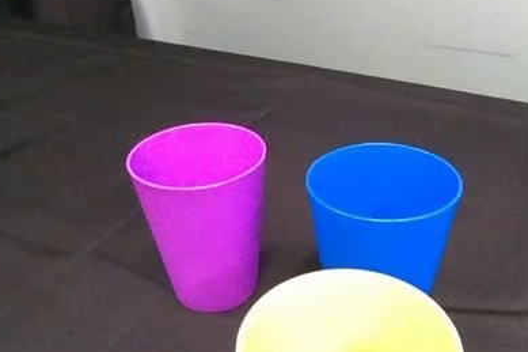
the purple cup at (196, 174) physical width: 5.2 cm
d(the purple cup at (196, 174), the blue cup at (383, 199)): 9.7 cm
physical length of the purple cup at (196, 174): 9.5 cm
